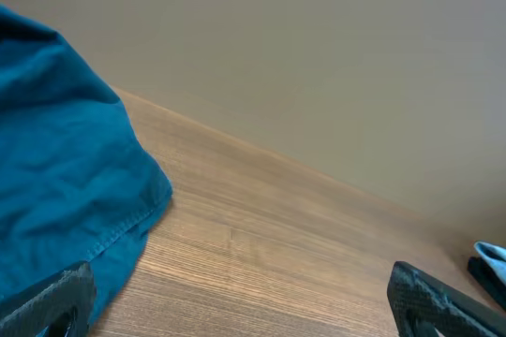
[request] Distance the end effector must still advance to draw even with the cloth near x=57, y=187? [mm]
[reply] Around 154 mm to go.
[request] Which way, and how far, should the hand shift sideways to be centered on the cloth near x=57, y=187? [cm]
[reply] Probably 15.9 cm to the left.
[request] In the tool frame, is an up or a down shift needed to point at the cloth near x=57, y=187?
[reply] It's down in the gripper's frame.
